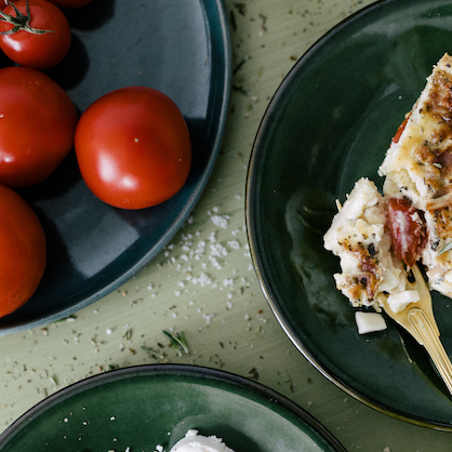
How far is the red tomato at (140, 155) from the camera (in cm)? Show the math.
Opposite edges: (132, 86), (132, 210)
Real size ≈ 5.8 cm
Size in the image = 210 − 86 = 124 px
Focal length ≈ 1250 px
Distance = focal length × real size ÷ size in the image = 1250 × 5.8 ÷ 124 = 58.5 cm
